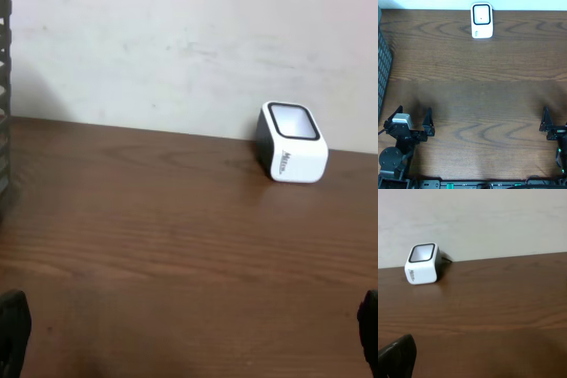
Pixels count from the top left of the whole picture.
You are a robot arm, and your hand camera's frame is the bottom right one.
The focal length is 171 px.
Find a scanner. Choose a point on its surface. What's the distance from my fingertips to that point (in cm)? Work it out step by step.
Where the fingertips would meet: at (496, 345), depth ≈ 9.5 cm
Scanner: at (421, 263), depth ≈ 45.7 cm
Forward = object depth − fingertip depth = 45.7 − 9.5 = 36.2 cm
Right of the fingertips ≈ -20.4 cm
Down from the fingertips ≈ -8.6 cm
Straight-line distance = √(forward² + right² + down²) = √(36.2² + (-20.4)² + (-8.6)²) = 42.4 cm
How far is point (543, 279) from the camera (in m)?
0.463
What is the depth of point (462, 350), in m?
0.292
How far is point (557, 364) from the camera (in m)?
0.254
